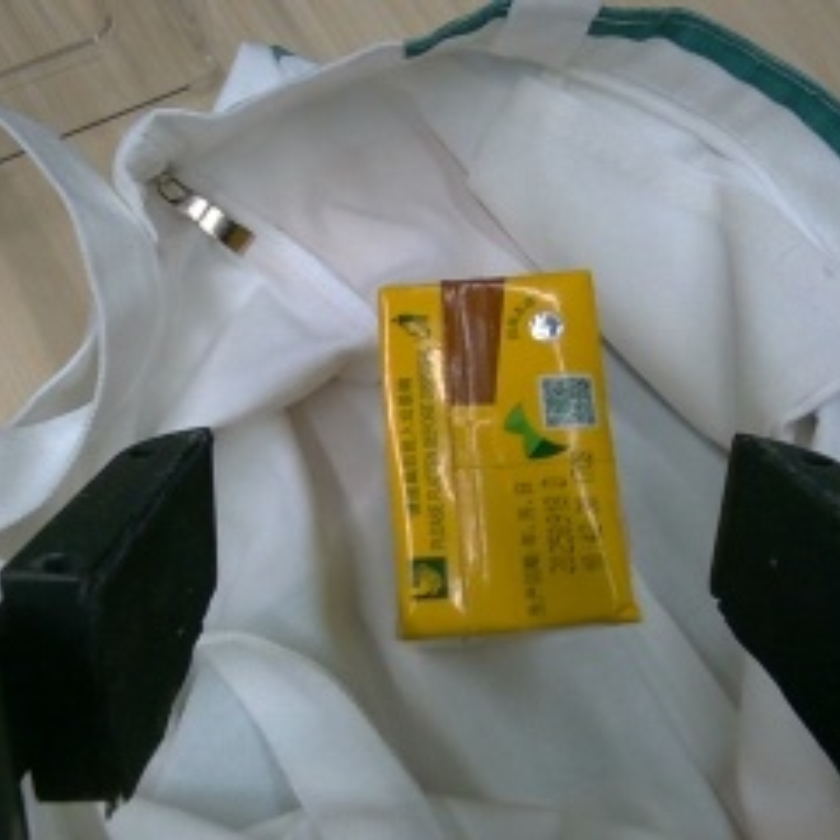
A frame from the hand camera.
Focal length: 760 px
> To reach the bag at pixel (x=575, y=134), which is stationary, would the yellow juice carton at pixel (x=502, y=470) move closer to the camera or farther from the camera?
farther
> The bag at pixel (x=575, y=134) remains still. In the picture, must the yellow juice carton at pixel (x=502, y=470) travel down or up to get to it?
up
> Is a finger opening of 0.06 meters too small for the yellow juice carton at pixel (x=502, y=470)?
no
